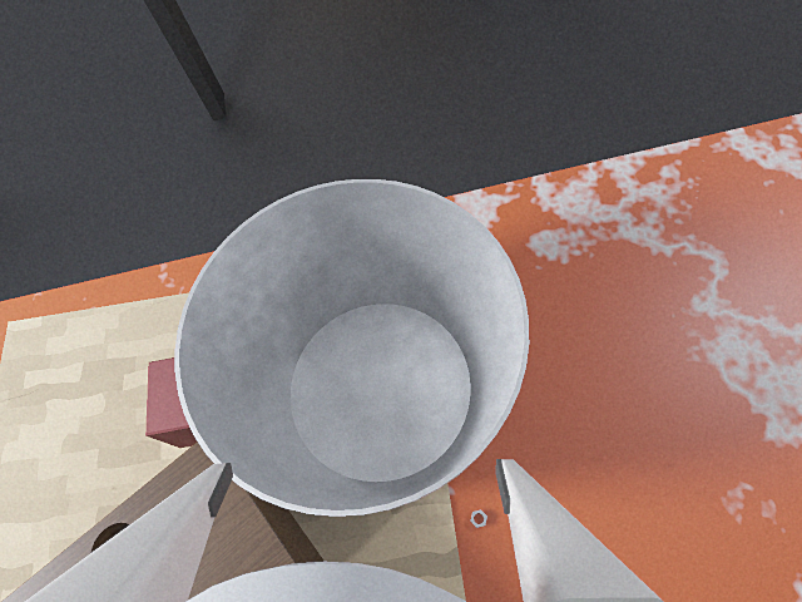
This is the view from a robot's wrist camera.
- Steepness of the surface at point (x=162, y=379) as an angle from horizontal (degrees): 0°
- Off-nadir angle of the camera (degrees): 25°
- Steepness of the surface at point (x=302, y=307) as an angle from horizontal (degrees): 74°
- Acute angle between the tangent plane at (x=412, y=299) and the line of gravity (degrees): 17°
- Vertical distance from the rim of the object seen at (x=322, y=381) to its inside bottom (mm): 119mm
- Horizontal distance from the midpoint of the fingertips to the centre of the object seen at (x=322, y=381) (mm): 85mm
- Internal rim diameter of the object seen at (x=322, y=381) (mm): 179mm
